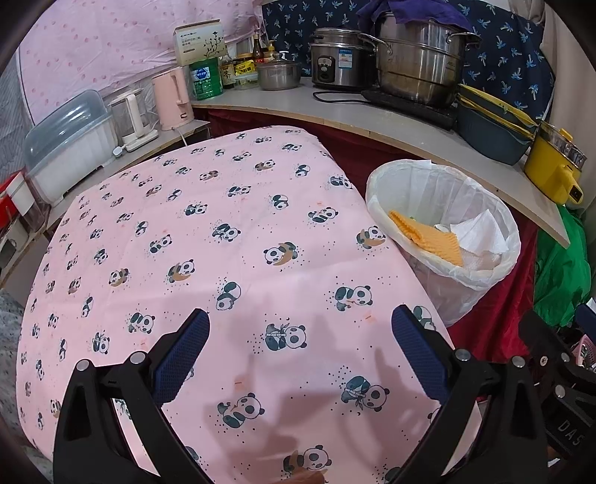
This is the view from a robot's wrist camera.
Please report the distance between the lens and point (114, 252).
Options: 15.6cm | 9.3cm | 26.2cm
26.2cm
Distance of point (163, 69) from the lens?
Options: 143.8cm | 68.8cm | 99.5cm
68.8cm
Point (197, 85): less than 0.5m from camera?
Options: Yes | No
No
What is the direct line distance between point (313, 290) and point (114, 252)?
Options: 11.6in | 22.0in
11.6in
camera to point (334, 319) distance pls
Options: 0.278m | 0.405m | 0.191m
0.191m
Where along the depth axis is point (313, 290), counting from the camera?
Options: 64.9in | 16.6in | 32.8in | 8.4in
8.4in
